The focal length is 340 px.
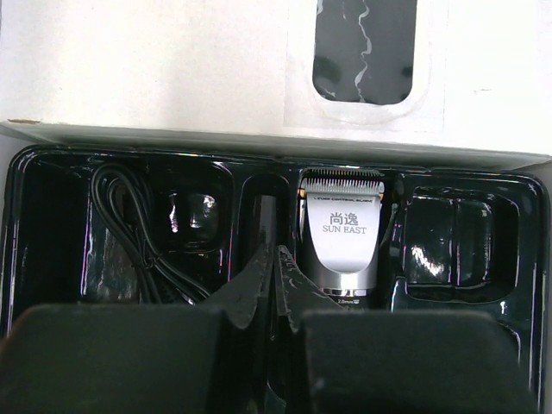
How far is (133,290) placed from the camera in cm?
19.8

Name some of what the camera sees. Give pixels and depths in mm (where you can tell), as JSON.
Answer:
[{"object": "black moulded tray", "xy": [278, 160], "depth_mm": 160}, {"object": "clipper", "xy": [343, 235], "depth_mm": 166}, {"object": "coiled black cable", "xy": [129, 237]}]

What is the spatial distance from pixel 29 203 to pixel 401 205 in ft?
0.596

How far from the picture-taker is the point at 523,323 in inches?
6.09

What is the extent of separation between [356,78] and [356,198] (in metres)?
0.058

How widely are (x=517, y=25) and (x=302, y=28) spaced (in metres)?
0.097

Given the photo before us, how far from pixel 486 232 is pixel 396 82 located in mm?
89

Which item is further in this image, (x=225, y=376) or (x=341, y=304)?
(x=341, y=304)

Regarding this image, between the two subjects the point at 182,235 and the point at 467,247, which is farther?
the point at 182,235

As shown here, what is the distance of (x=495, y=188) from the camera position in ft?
0.520

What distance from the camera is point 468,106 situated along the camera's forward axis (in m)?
0.150

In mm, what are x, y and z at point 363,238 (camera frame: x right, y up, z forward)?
(43, -14, 166)

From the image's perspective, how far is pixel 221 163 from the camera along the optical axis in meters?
0.160

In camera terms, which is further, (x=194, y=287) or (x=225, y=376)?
(x=194, y=287)

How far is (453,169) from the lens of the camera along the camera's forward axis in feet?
0.519

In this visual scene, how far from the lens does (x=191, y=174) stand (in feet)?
0.596

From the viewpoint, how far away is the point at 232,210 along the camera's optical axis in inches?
6.32

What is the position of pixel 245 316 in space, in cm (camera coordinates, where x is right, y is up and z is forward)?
(-0.7, -2.3, 7.3)
